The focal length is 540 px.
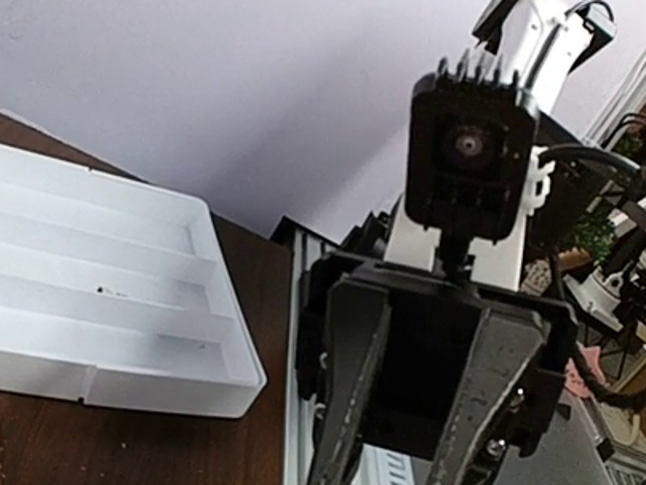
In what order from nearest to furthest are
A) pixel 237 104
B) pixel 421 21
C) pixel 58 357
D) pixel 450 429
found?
1. pixel 450 429
2. pixel 58 357
3. pixel 421 21
4. pixel 237 104

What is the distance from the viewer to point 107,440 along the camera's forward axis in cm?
32.7

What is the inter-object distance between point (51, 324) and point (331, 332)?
0.990 ft

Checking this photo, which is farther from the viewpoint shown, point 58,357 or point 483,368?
point 58,357

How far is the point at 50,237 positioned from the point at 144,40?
0.319 m

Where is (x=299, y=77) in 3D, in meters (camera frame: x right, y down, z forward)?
(-0.029, -0.209, 0.663)

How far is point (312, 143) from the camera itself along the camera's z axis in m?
0.702

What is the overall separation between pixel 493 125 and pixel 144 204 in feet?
1.548

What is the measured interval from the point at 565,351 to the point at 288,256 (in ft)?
1.698

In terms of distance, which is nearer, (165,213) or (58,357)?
(58,357)

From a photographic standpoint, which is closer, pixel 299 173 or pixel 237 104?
pixel 237 104

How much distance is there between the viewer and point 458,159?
0.155 meters

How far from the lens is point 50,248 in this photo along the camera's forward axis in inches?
17.28

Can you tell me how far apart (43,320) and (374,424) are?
11.69 inches

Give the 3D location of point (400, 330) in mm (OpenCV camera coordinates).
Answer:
(27, 31, 185)

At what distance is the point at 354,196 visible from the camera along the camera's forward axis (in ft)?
2.418

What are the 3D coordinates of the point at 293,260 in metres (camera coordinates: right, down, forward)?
(-0.037, 0.022, 0.681)

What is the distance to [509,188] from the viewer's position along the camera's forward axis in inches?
6.13

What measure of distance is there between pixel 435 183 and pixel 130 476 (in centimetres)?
27.8

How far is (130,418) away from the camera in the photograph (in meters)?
0.353

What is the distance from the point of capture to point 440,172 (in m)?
0.160

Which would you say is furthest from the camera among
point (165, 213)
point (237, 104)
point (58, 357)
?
point (237, 104)

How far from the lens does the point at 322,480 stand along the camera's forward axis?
4.90 inches
